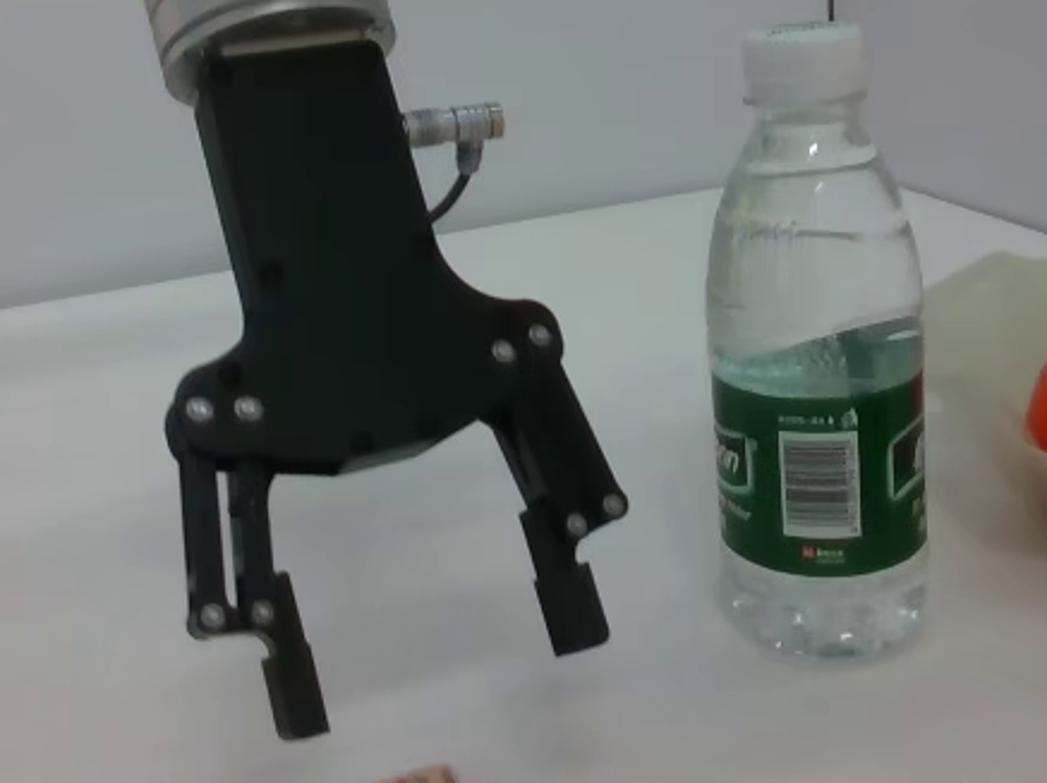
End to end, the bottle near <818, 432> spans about 0.18 metres.
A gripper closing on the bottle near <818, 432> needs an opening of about 0.06 metres.
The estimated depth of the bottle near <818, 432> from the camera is 0.40 metres.
